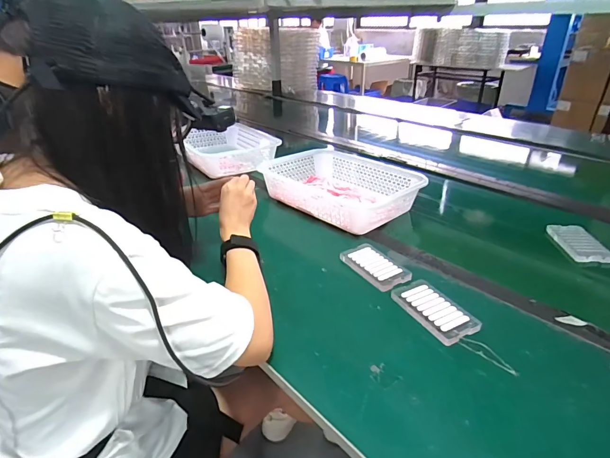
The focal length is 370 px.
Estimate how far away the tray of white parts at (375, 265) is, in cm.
67.8
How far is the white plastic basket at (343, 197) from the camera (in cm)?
93.9
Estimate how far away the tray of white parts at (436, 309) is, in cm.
57.2
